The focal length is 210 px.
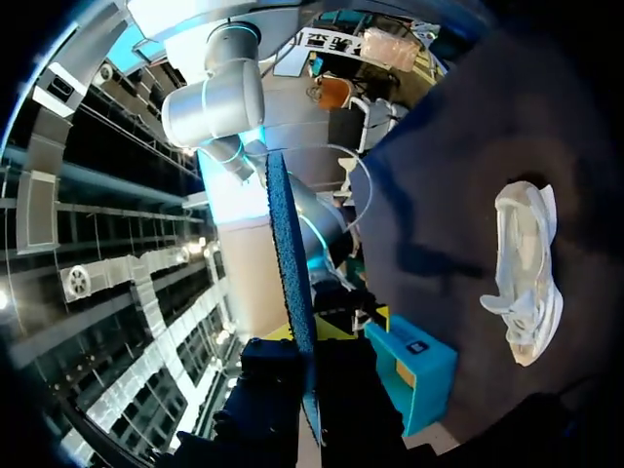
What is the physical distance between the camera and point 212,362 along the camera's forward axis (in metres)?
5.107

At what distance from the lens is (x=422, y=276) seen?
536 mm

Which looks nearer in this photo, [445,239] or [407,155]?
[445,239]

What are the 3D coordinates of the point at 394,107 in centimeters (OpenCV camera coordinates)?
(63.9, -100.0, 124.6)

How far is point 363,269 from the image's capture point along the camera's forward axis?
6.007ft

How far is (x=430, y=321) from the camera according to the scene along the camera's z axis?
0.502 metres

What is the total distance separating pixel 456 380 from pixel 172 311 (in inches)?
234.07

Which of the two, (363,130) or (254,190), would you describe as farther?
(254,190)

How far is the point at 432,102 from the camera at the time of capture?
0.337 meters

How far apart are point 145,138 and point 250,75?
616.3 cm

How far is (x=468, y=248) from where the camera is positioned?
1.130 ft

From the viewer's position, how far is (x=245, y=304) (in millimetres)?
2425

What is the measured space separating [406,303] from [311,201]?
1.592 feet

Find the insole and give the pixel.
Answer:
(292, 283)

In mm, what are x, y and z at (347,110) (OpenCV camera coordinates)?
(265, -917, 1254)

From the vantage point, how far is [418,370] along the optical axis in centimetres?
36.6

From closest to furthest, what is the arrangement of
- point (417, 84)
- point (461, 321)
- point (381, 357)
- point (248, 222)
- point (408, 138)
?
point (461, 321) < point (408, 138) < point (381, 357) < point (417, 84) < point (248, 222)

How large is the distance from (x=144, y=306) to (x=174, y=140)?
15.304 feet
